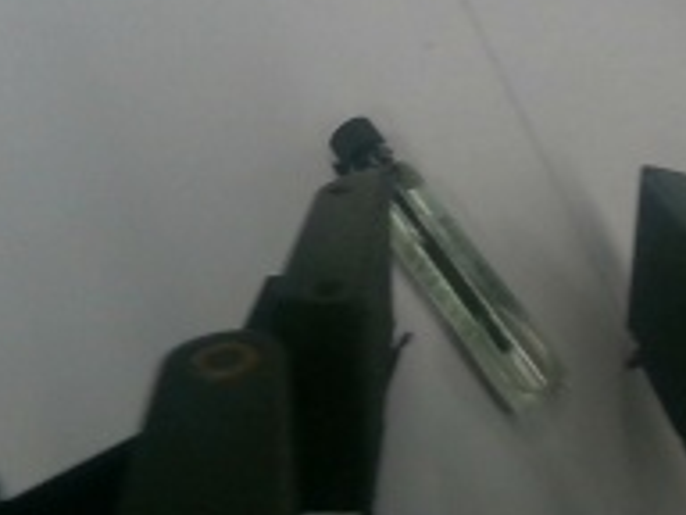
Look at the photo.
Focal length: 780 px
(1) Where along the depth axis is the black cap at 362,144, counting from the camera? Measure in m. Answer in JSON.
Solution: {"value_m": 0.124}
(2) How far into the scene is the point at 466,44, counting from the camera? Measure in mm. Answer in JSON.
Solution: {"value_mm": 131}
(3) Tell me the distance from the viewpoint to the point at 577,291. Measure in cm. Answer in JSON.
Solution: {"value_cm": 11.8}
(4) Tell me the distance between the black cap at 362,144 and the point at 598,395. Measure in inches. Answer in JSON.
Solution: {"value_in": 2.1}
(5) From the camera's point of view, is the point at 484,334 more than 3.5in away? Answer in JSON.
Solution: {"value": true}
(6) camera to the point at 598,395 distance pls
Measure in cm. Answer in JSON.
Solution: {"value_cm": 11.5}
